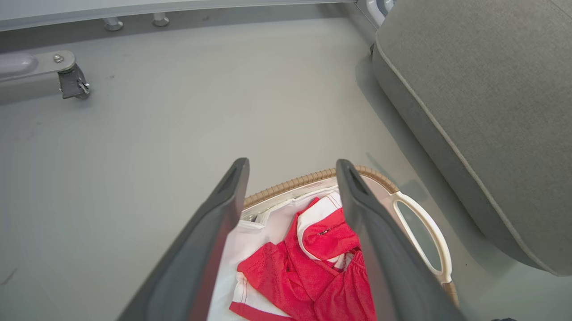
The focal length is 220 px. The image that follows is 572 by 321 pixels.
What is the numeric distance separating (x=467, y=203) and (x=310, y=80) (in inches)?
16.88

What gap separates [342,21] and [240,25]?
332 millimetres

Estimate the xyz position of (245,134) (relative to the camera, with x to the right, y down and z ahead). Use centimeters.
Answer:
(-8.4, -3.7, 44.3)

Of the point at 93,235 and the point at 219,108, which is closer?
the point at 93,235

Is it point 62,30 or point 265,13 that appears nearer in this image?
point 62,30

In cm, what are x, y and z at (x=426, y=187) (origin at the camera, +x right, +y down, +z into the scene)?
(31.4, 7.8, 48.2)

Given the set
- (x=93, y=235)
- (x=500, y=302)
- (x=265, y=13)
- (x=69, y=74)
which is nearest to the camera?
(x=93, y=235)

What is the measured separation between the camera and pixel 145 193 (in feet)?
1.18

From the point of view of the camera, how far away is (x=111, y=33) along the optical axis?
0.48 meters

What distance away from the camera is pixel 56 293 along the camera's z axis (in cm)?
27.7

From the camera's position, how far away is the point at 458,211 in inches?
18.62

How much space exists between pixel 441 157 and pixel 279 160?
32.5cm

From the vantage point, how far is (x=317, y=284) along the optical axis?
28.0 centimetres

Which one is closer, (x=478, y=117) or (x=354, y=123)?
(x=478, y=117)

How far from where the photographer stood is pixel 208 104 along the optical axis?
1.495 feet

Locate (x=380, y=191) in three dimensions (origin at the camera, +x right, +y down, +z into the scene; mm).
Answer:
(123, 51, 286)

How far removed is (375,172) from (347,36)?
53.4cm

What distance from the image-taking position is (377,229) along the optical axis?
0.231 feet

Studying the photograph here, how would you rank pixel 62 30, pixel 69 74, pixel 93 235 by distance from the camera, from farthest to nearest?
1. pixel 62 30
2. pixel 69 74
3. pixel 93 235

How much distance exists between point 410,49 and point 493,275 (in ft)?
1.61

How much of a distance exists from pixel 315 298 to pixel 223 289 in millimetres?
119

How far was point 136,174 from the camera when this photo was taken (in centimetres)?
36.7

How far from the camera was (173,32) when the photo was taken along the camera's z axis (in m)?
0.52
